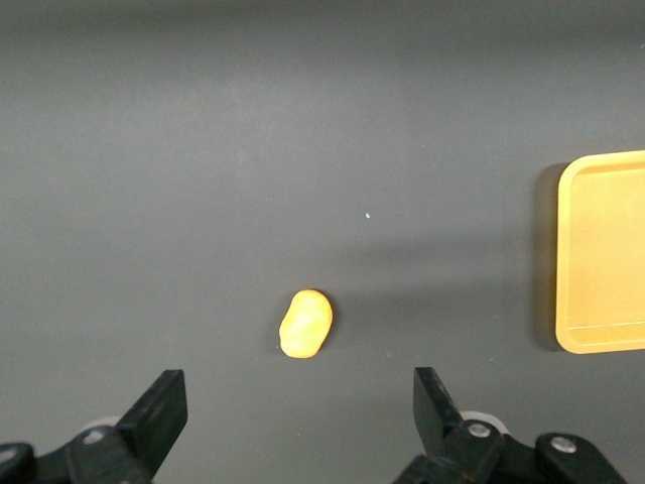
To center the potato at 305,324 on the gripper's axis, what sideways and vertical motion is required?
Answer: Left 16 mm; down 66 mm.
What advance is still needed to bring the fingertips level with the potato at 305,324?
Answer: About 330 mm.
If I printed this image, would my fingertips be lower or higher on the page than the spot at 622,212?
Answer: Lower.
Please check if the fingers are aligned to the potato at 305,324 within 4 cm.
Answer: Nope.
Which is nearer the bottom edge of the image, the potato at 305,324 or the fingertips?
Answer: The fingertips.
